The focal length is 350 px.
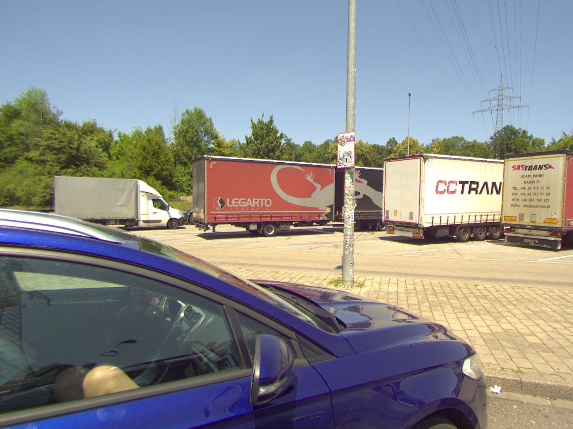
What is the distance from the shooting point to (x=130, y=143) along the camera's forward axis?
4235cm

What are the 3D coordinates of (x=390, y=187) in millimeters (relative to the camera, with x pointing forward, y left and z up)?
(17187, -5119, 1268)

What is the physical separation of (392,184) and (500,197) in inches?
190

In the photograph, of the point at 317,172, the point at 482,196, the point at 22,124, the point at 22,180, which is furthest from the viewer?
the point at 22,124

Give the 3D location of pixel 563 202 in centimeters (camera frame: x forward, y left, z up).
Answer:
(1381, -1127, 46)

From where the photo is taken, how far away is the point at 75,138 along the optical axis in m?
38.5

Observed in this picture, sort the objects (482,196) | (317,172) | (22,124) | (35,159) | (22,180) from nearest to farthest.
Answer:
(482,196)
(317,172)
(22,180)
(22,124)
(35,159)

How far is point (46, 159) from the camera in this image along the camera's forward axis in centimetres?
3638

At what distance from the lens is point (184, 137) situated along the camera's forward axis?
42467 millimetres

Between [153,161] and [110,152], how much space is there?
430 inches

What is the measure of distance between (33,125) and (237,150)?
76.6 feet

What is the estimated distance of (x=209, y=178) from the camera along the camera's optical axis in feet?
57.6

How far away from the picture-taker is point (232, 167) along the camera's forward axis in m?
18.1

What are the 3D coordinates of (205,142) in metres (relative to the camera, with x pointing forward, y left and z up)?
(42.03, 9.49, 8.20)

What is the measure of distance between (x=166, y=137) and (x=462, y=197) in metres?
38.9

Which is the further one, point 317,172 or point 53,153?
point 53,153

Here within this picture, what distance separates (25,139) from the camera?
44.7 meters

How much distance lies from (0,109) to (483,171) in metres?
52.5

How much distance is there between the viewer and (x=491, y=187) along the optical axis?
1793 cm

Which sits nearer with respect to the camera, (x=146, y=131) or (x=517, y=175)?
(x=517, y=175)

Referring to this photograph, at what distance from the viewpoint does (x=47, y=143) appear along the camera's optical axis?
37.8m

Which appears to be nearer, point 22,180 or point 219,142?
point 22,180

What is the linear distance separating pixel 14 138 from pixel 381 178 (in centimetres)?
4586
